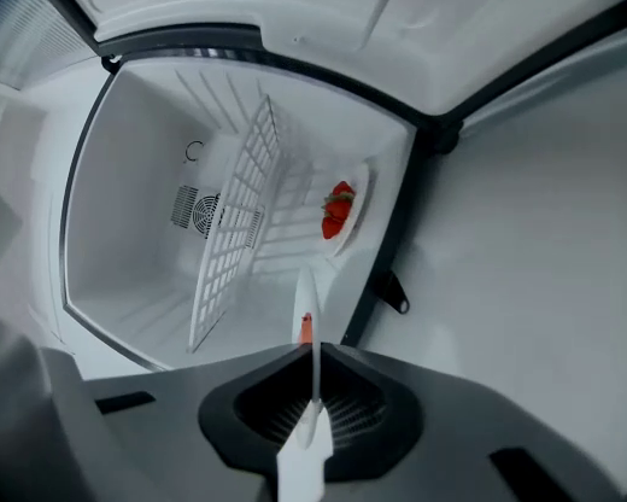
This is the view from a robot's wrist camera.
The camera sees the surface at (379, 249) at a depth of 180 millimetres.
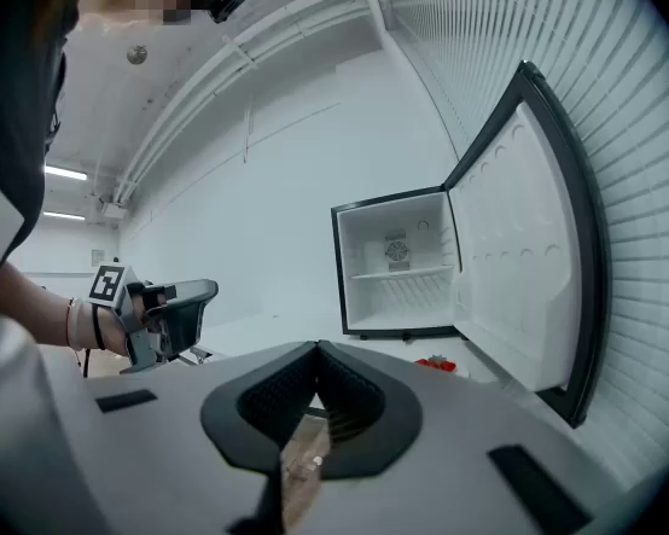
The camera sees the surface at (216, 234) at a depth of 1416 millimetres.
